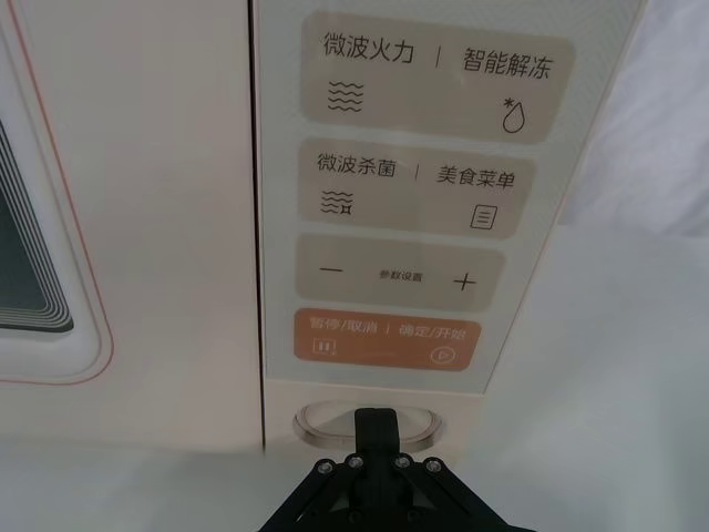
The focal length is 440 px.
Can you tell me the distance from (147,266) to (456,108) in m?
0.09

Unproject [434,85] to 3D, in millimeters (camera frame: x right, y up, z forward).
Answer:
(18, 40, 95)

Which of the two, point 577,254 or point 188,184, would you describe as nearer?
point 188,184

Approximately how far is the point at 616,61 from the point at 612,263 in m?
0.33

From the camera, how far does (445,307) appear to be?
13.0 cm

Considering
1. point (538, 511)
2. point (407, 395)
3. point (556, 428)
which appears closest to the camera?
point (407, 395)

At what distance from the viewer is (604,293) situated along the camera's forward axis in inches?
13.04

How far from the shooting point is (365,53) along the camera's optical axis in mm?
91

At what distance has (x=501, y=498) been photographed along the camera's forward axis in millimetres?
192

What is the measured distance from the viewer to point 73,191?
0.368 feet

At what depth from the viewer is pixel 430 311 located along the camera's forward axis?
13.1 cm

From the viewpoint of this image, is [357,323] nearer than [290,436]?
Yes

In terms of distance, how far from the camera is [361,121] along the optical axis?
0.10 meters

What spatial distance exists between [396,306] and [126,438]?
5.09 inches

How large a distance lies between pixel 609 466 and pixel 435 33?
0.715 ft

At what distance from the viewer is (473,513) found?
0.12 meters

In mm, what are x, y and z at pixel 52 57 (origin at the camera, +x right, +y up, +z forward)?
(-65, 46, 93)

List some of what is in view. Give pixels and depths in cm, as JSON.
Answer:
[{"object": "pill-shaped button", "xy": [322, 421], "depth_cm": 16.4}, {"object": "orange key", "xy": [388, 343], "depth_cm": 13.9}]
